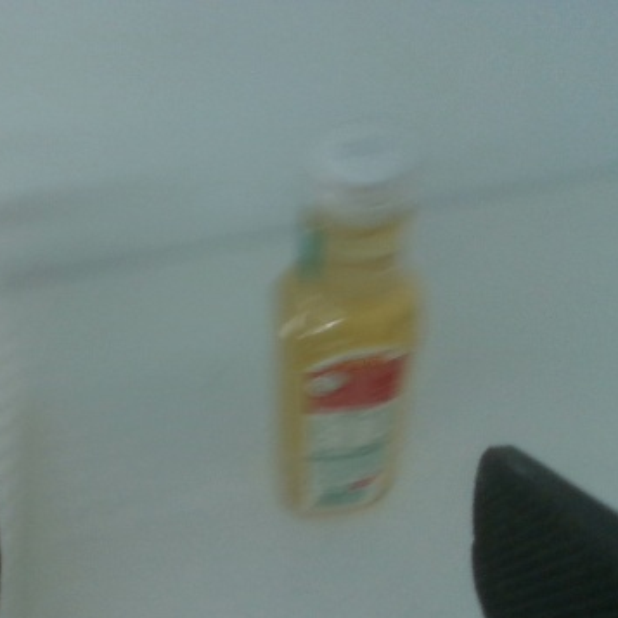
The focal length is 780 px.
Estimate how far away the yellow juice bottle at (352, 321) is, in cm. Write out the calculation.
Real span: about 5.8 cm
Endpoints: (277, 321), (418, 321)
Span in pixels = 418 - 277 = 141 px
Distance from the camera = focal length * real span / span in pixels = 780 * 5.8 / 141 = 32.1 cm
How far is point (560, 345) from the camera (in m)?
0.488
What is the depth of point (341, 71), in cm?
48.8
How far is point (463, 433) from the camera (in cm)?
45.0
